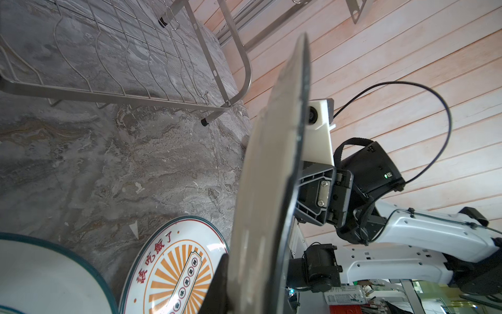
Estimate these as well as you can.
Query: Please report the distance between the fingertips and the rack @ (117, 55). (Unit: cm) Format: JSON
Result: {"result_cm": 32.6}
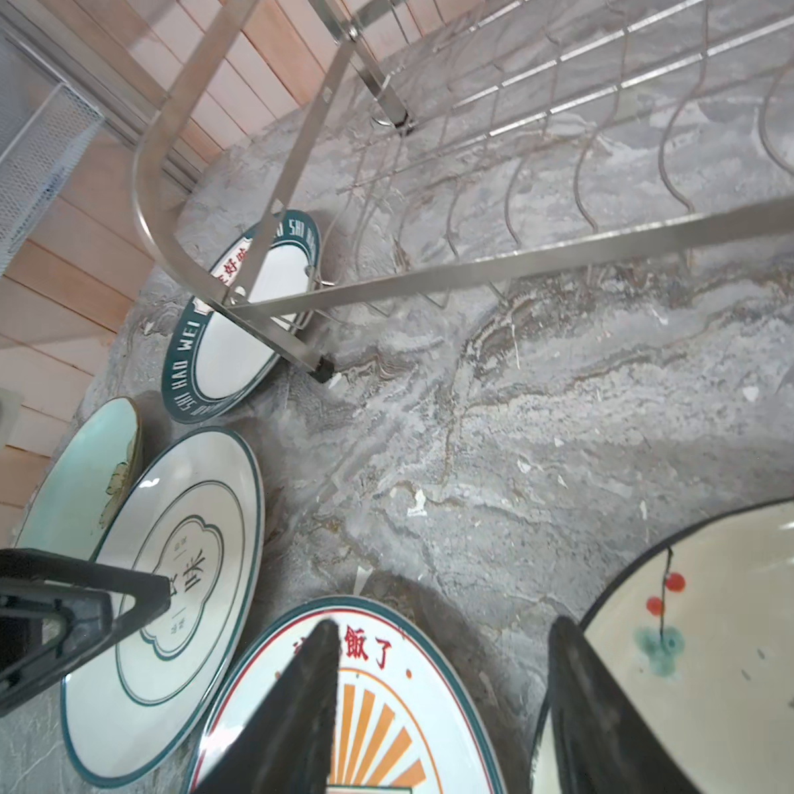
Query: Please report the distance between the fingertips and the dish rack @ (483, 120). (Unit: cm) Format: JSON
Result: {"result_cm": 35.8}
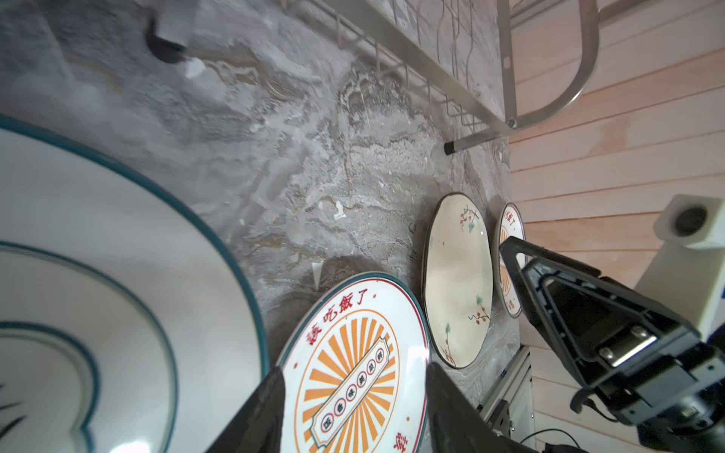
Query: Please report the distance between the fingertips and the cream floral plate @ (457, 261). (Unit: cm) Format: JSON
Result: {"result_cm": 27.9}
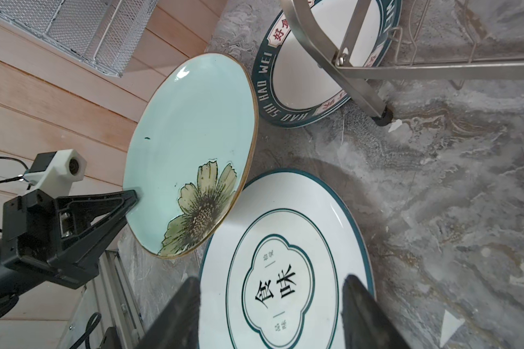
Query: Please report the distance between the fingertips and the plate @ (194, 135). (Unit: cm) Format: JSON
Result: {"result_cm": 21.8}
